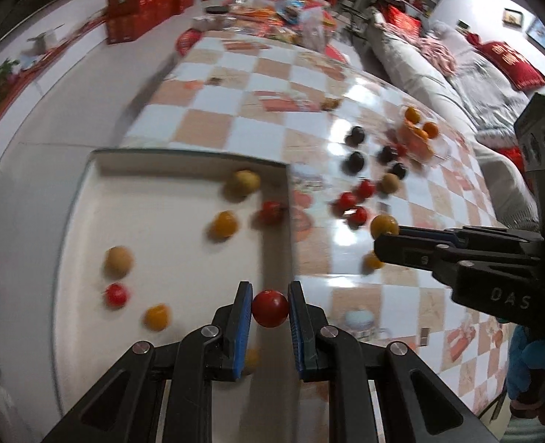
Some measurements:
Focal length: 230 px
I'm wondering how far the red cherry tomato at pixel (270, 308) is from the white tray at pixel (180, 243). Report lengths in inches.
Answer: around 4.8 inches
Does the white tray at pixel (180, 243) lie farther from the camera than the red cherry tomato at pixel (270, 308)? Answer yes or no.
Answer: yes
How far off is point (435, 164) from whoever took this picture in inches?
Answer: around 12.4 inches
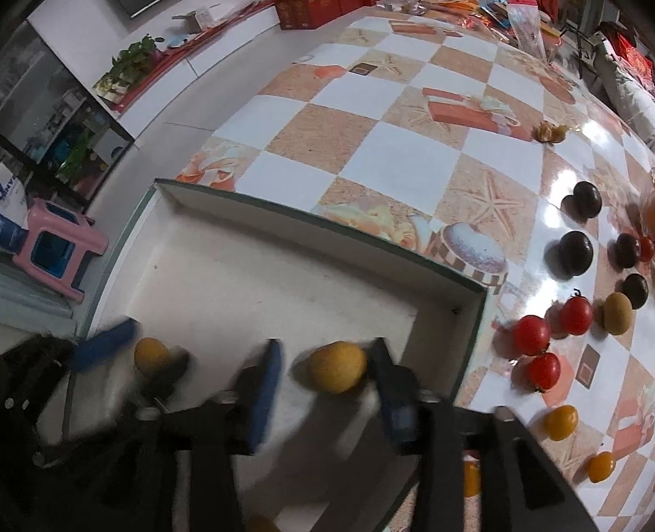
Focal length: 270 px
I'm wondering how far point (530, 239) is from the yellow fruit at pixel (337, 366). Report lengths in inches.
Answer: around 5.5 inches
Does the yellow fruit at pixel (337, 366) lie farther from the camera than point (300, 52)? Answer yes or no.
Answer: no
How far off is point (530, 239) from whoever took this picture in inches?
Answer: around 5.2 inches
